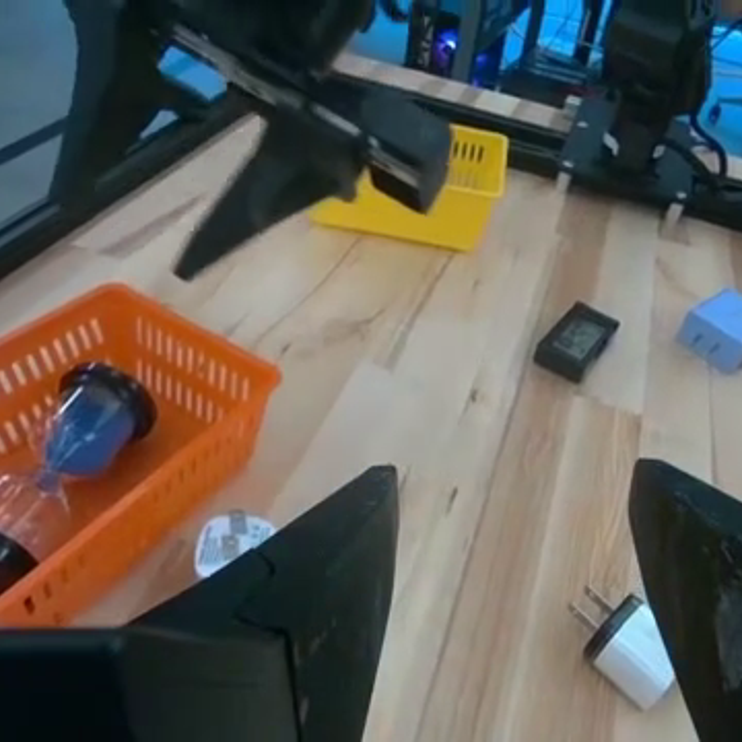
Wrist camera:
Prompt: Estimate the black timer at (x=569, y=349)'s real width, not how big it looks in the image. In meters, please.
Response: 0.037

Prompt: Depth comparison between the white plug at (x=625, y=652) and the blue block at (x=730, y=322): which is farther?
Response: blue block

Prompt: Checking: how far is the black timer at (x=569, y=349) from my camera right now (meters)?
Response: 0.428

